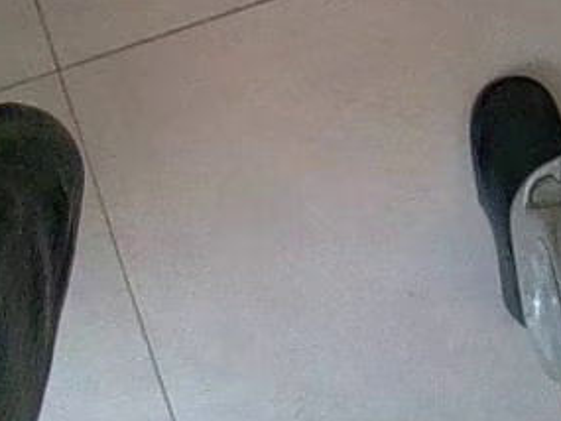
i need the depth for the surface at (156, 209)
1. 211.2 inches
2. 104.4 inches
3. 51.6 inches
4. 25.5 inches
4
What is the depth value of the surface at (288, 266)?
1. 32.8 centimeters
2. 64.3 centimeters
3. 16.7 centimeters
2
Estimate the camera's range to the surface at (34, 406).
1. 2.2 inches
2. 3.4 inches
2
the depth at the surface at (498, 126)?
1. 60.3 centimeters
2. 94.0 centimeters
1
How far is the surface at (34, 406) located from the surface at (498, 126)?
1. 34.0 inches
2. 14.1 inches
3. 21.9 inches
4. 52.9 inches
3
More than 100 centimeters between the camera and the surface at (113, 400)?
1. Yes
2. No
2
